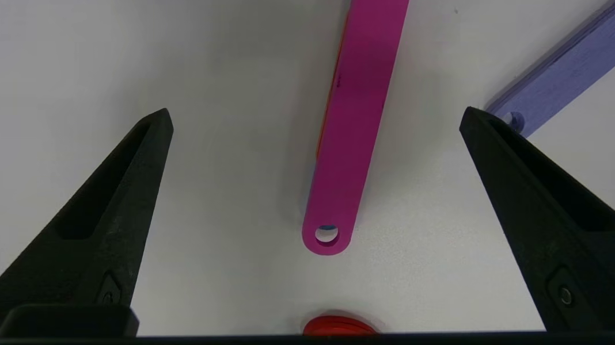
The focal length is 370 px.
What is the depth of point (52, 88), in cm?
14.3
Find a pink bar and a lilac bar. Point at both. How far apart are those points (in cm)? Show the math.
Pink bar: at (361, 91), depth ≈ 13.5 cm
Lilac bar: at (576, 63), depth ≈ 14.5 cm
Difference across the image ≈ 8.8 cm
Depth difference = 14.5 - 13.5 = 1.0 cm
Total distance = √(difference across the image² + depth difference²) = √(8.8² + 1.0²) = 8.9 cm
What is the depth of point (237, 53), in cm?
14.5
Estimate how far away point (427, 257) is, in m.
0.165
